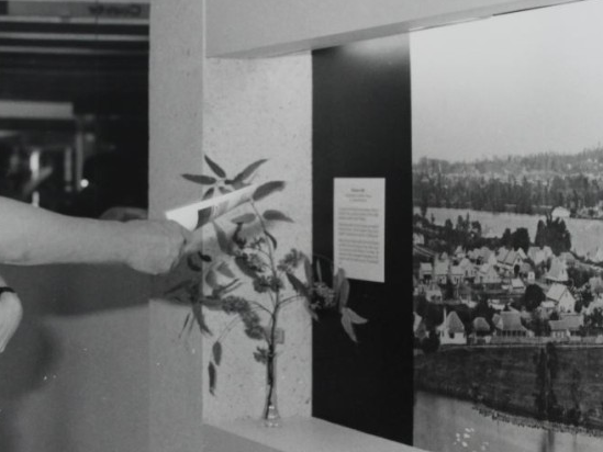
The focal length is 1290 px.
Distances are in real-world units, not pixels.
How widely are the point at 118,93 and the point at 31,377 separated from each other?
1.45 metres

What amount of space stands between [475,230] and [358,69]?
2.03 feet

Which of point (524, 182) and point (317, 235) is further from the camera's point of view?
point (317, 235)

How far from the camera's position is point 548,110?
8.74 ft

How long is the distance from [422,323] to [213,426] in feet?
2.23

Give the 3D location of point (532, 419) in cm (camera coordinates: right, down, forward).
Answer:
(49, 41, 275)

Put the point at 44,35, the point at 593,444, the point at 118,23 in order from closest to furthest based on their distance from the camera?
the point at 593,444, the point at 118,23, the point at 44,35

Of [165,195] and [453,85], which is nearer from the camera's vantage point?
[453,85]

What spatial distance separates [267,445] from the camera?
3.17m

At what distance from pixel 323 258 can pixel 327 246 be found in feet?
0.11

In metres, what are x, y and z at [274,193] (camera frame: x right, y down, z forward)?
(-0.07, -0.09, 3.45)

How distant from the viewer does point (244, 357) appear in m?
3.50

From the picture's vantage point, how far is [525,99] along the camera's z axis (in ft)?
8.93

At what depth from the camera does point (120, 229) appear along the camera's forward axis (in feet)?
6.84

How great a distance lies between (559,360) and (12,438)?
378 centimetres

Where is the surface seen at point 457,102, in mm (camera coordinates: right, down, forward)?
(351, -279, 2932)

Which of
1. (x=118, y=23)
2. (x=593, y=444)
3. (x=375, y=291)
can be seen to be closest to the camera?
(x=593, y=444)

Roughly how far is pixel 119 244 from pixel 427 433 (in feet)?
4.17

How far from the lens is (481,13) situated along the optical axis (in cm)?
251

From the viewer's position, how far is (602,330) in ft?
8.40

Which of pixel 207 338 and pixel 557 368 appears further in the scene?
pixel 207 338

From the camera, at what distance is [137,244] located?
2.10 meters

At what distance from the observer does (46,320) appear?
5.46 meters
